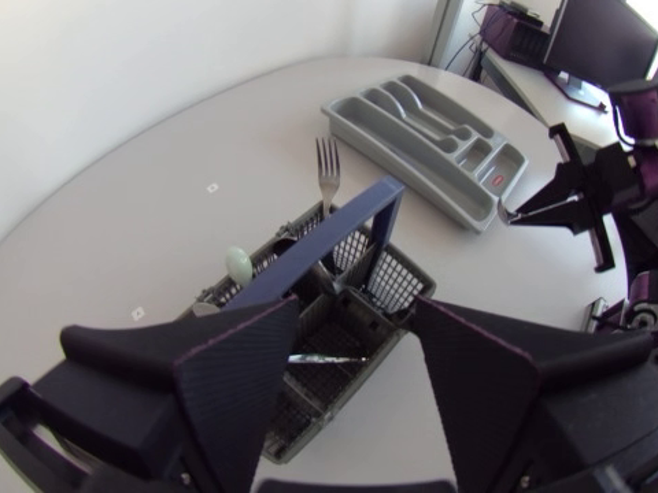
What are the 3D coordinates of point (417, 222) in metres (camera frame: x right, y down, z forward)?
(0.139, -0.037, 0.473)

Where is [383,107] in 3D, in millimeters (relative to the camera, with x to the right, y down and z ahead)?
(110, -291, 598)

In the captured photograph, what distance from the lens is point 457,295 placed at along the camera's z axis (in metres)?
0.41

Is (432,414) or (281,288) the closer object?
(281,288)

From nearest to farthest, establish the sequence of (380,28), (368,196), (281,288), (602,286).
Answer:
(281,288), (368,196), (602,286), (380,28)

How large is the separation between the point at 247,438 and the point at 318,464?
0.29 m

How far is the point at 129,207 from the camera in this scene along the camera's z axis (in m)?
0.45

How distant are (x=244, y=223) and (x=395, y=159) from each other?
0.26 metres

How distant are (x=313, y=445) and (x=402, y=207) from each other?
0.37 meters

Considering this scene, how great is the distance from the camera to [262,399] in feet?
0.26

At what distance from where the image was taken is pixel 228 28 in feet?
1.76

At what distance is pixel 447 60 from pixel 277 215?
46.36 inches

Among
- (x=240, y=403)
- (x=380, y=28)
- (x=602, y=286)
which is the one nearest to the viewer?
(x=240, y=403)

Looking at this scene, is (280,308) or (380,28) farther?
(380,28)

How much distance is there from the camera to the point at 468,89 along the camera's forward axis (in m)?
0.75

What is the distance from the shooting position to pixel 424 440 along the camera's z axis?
30.4cm

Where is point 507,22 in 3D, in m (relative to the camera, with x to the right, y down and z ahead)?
(0.703, -0.893, 0.848)

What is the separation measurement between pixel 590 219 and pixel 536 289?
0.23 m

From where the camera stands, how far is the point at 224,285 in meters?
0.28

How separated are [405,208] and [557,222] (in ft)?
0.87

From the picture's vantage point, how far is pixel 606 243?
0.21m

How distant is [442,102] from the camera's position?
2.032 ft
